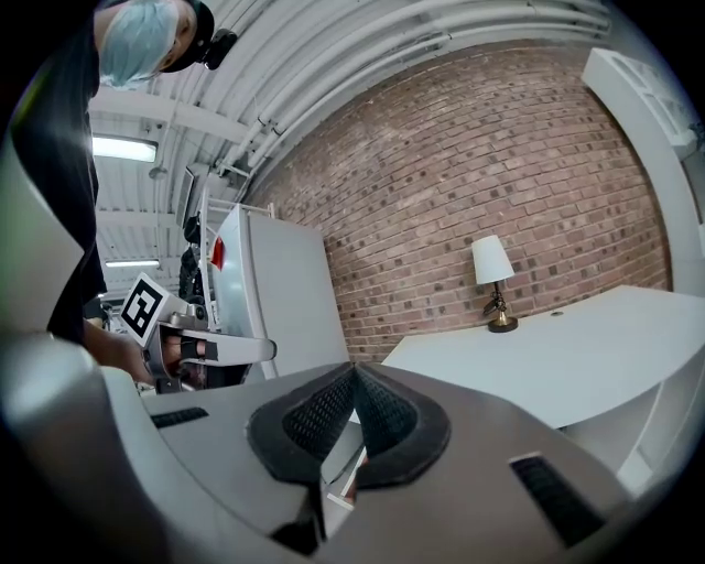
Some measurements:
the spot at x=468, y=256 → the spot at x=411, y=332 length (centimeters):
50
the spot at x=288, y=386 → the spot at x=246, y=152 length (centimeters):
219
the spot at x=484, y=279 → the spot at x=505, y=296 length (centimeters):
20
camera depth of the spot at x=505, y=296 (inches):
24
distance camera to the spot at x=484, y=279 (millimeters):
568
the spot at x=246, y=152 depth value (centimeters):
133
